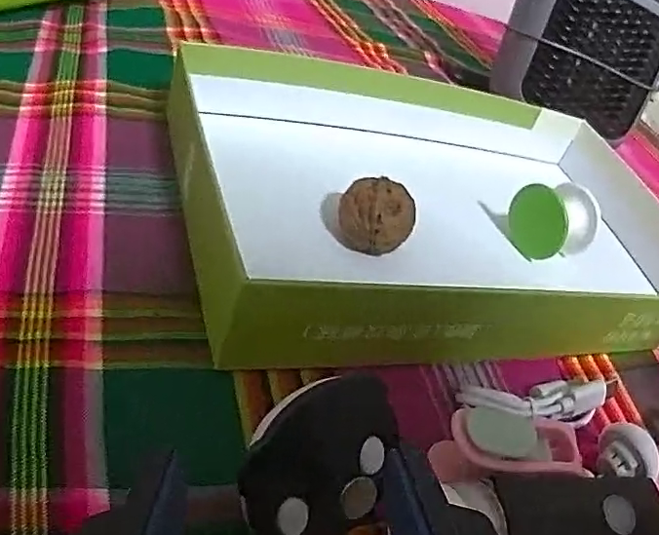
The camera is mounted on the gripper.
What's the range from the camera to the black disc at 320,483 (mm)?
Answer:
approx. 128 millimetres
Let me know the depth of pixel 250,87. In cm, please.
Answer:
approx. 25.9 centimetres
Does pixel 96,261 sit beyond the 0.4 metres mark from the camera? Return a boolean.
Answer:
false
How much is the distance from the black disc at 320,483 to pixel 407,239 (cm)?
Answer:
approx. 11.4 centimetres
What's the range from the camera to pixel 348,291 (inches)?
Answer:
approx. 6.0 inches
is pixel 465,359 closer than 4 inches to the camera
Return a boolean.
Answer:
false
